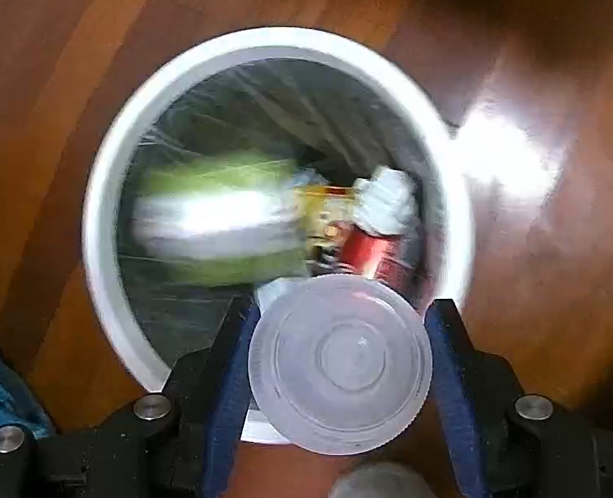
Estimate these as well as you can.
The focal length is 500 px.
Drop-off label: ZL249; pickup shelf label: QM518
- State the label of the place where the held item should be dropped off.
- The held item should be dropped off at ZL249.
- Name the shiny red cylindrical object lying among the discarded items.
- A red can
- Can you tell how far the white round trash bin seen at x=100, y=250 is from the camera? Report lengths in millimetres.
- The camera is 313 mm from the white round trash bin seen at x=100, y=250.
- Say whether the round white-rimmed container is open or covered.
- Open at the top
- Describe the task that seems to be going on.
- The gripper seems to be dropping a translucent plastic item into a trash bin.
